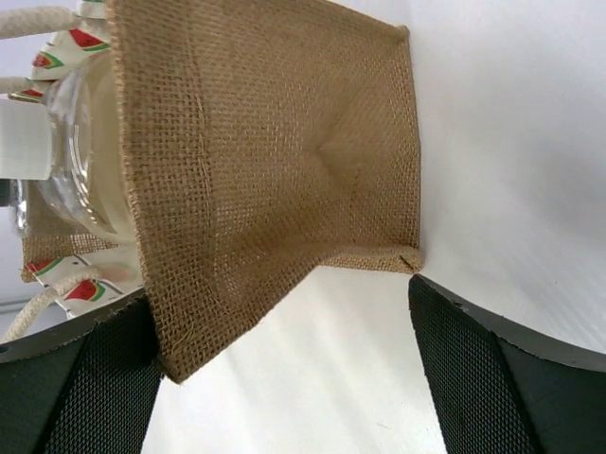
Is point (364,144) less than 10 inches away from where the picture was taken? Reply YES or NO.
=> YES
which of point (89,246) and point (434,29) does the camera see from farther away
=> Point (89,246)
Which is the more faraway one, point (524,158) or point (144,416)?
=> Point (524,158)
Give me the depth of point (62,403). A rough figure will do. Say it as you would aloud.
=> Three inches
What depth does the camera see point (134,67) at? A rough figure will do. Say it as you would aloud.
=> Four inches
